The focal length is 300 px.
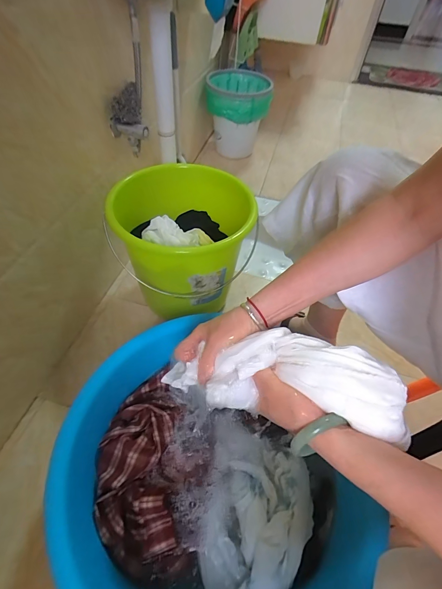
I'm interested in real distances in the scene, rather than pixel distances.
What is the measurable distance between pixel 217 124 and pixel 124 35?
1.687 feet

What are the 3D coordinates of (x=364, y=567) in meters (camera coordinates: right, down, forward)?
(0.178, 0.338, 0.370)

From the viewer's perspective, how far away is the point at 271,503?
0.50m

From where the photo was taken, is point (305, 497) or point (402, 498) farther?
point (305, 497)

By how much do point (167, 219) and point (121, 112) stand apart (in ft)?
0.85

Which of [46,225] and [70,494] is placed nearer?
[70,494]

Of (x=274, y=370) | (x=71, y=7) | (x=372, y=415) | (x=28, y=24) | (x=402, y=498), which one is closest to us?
(x=402, y=498)

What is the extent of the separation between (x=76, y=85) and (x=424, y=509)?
0.77m

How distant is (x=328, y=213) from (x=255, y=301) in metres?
0.18

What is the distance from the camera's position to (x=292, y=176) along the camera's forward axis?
4.295ft

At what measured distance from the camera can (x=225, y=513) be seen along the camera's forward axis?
1.607ft

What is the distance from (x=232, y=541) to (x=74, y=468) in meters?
0.28

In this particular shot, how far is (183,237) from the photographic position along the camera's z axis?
597mm

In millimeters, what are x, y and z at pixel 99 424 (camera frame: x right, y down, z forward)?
(-214, 229, 527)

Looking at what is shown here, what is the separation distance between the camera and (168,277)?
0.61 m

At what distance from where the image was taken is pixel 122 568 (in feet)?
1.44

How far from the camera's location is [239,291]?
35.18 inches

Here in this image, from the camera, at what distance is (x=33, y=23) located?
1.456ft

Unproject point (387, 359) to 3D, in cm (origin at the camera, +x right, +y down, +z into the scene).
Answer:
(42.3, 16.5, 76.1)

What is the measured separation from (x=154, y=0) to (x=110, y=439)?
0.83 metres

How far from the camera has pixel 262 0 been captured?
1.19m

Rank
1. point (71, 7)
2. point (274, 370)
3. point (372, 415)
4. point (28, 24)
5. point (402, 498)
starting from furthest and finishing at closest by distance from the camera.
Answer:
point (71, 7)
point (28, 24)
point (274, 370)
point (372, 415)
point (402, 498)

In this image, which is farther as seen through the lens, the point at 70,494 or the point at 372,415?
the point at 70,494
